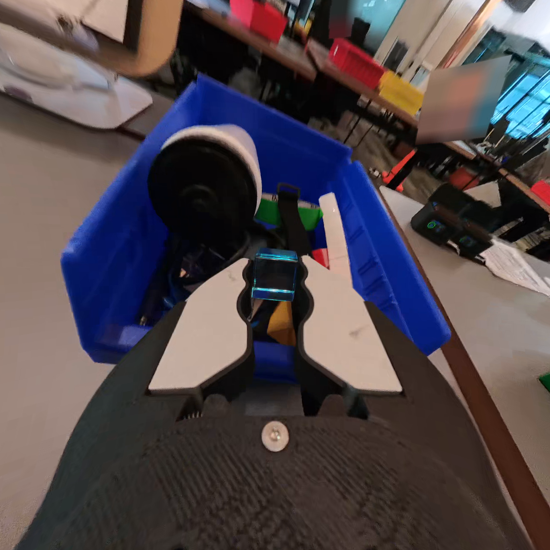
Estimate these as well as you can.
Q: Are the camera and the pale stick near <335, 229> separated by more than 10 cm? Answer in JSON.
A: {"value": true}
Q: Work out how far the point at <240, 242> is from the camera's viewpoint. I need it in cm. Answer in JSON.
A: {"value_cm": 16.5}
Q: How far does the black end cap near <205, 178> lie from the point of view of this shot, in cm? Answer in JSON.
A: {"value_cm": 13.1}
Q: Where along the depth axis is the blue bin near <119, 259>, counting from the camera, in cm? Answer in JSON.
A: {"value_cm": 12.5}
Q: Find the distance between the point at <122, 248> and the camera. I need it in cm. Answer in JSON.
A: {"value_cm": 12.6}
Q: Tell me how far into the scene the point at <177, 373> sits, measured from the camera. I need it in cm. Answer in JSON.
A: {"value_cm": 6.7}
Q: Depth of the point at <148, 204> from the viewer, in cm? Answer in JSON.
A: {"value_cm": 15.4}
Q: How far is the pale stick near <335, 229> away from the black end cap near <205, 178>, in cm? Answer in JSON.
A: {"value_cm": 16.6}
